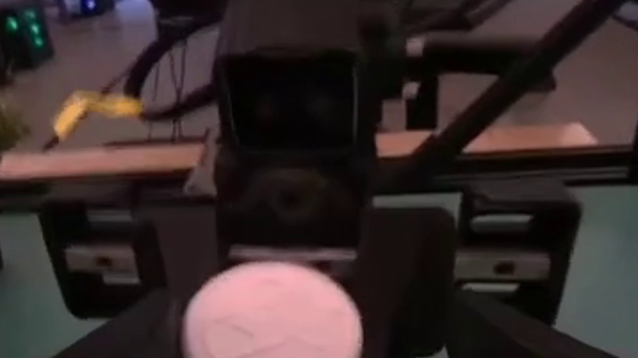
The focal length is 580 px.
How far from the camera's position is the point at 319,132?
195 millimetres

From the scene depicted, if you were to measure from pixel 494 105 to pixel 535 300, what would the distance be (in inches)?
14.36

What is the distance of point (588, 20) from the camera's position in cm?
50.2

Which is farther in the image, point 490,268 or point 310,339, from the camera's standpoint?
point 490,268

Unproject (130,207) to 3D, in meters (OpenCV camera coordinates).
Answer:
(-0.062, 0.009, 0.184)

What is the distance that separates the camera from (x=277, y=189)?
194 millimetres

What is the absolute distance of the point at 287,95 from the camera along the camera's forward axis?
187mm

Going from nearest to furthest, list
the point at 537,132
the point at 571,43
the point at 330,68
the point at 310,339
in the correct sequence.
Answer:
the point at 310,339
the point at 330,68
the point at 571,43
the point at 537,132

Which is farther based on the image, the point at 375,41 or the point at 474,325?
the point at 375,41

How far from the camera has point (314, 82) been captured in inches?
7.27

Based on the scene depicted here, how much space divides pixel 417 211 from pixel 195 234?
0.221ft

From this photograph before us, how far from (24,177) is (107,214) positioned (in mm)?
505

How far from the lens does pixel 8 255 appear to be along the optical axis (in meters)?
0.504

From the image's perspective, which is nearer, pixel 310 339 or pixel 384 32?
pixel 310 339

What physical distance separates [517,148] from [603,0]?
164mm

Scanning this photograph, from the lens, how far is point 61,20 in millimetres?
4637

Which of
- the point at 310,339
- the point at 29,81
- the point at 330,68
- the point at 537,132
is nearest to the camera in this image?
the point at 310,339

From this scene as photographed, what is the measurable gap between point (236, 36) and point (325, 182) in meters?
0.055

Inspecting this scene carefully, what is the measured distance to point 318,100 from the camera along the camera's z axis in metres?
0.188

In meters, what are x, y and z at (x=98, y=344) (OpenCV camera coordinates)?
(-0.031, 0.023, 0.078)

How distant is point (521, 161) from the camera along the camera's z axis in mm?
577

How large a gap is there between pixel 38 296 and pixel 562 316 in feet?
1.300

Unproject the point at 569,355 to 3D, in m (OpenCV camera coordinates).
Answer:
(0.033, 0.023, 0.078)
